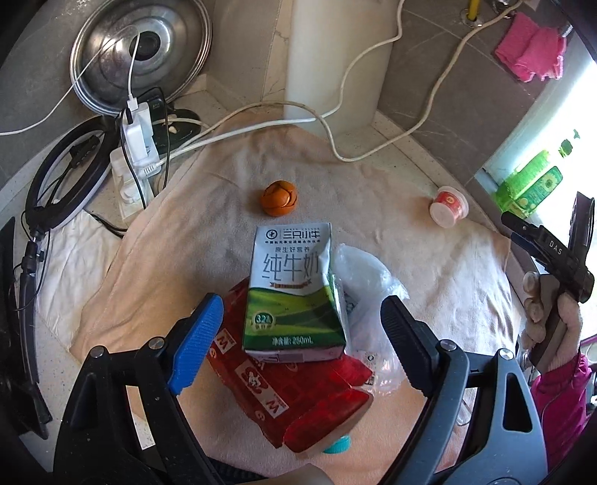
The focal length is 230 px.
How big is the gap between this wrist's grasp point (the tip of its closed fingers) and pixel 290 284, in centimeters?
2.9

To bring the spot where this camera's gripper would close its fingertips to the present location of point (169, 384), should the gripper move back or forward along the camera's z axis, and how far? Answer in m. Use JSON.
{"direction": "back", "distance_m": 0.078}

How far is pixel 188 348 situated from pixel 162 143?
0.38 metres

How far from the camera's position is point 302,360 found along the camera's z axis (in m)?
0.15

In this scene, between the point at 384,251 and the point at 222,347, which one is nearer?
the point at 222,347

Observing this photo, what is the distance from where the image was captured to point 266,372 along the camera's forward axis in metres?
0.16

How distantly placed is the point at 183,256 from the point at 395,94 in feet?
1.72

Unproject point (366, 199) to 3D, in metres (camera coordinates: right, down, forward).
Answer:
(0.106, -0.062, 0.355)

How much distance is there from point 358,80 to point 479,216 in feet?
1.26

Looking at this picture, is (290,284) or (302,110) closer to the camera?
(290,284)

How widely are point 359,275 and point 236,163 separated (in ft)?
0.79

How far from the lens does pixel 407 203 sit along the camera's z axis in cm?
37.0

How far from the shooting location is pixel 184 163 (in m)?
0.30

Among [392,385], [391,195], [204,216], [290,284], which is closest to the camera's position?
[290,284]

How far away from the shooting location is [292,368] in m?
0.15

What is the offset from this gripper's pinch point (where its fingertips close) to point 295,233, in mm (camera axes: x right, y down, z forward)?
(-3, -38, 56)

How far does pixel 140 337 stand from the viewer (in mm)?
186

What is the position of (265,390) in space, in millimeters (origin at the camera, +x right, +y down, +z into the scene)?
(-27, 119, 150)

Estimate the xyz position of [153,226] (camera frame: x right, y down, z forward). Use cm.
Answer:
(-18.5, -1.4, 24.9)

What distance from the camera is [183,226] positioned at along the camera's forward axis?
0.860 feet

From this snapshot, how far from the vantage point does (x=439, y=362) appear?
61 mm

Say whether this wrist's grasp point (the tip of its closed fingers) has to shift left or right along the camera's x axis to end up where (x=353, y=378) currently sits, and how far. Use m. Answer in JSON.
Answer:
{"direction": "right", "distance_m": 0.040}

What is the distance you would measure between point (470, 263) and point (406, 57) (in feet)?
1.42

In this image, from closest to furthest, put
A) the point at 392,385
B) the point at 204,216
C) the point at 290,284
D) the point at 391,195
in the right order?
the point at 290,284 < the point at 392,385 < the point at 204,216 < the point at 391,195

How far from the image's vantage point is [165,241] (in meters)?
0.25

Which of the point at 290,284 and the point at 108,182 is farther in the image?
the point at 108,182

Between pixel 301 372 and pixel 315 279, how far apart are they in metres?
0.07
